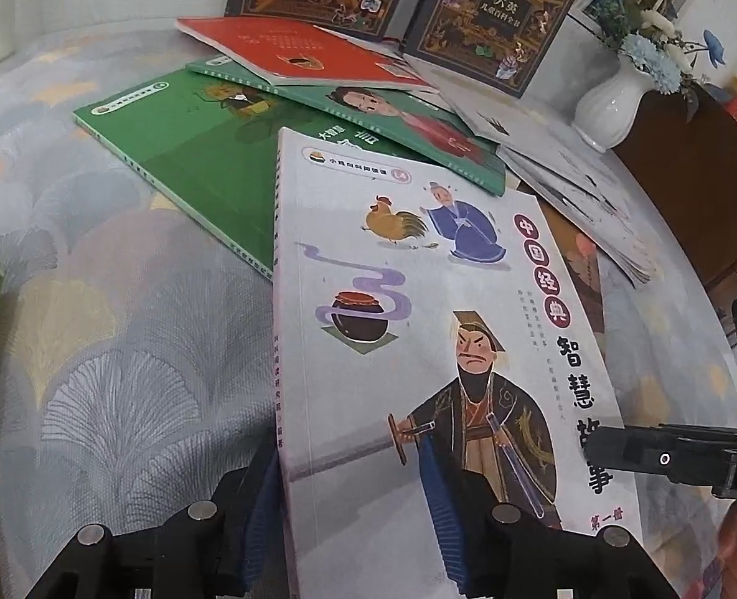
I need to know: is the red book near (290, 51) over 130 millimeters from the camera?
Yes.
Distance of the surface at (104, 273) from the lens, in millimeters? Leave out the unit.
123
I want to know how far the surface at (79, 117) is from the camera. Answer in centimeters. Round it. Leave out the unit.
16
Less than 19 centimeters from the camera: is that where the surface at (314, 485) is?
Yes.
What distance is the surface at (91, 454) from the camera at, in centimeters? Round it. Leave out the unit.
9
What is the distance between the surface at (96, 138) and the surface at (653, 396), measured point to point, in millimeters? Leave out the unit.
375
